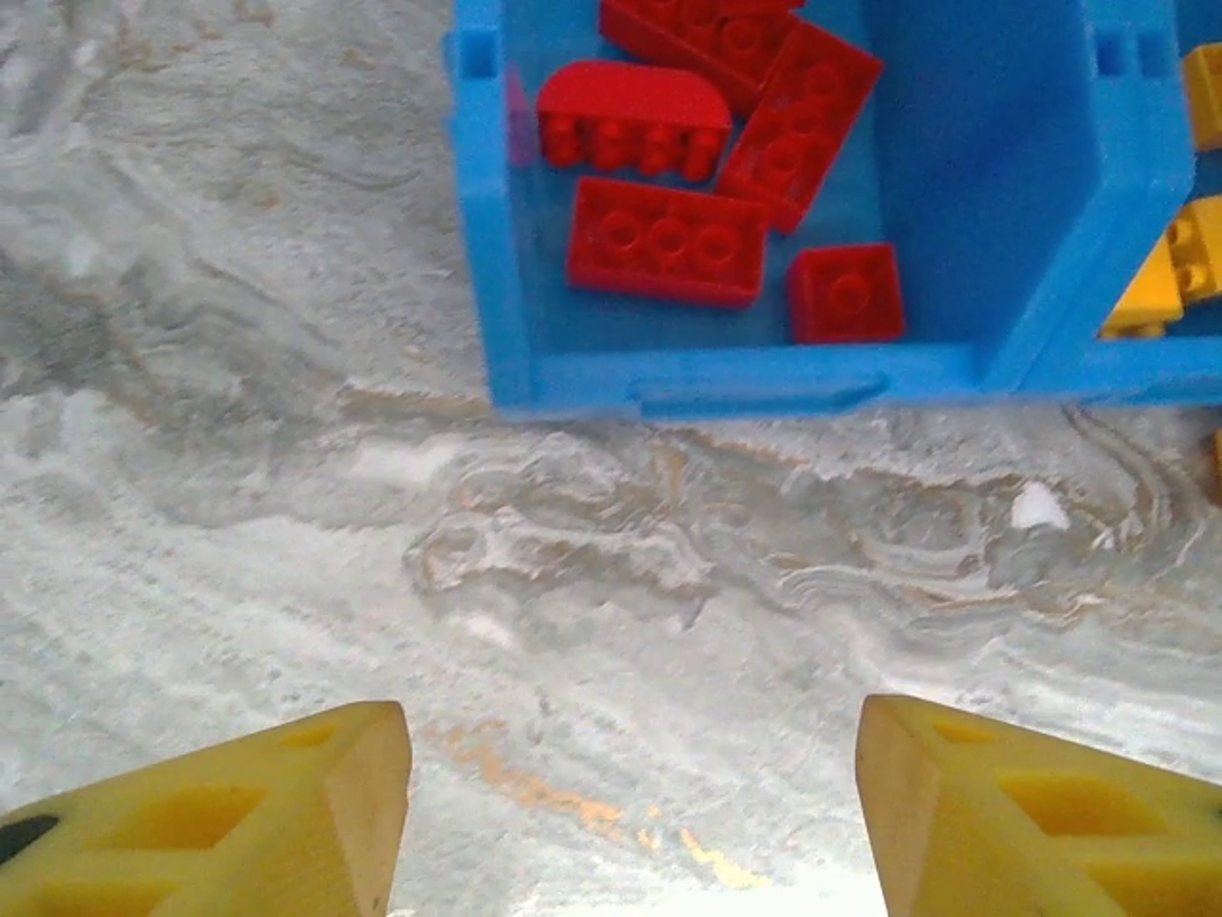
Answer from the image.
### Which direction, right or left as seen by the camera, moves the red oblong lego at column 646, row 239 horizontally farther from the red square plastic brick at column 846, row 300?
Left

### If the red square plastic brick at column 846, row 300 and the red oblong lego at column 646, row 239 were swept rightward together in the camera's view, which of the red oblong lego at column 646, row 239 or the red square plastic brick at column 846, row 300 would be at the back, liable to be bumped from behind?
The red oblong lego

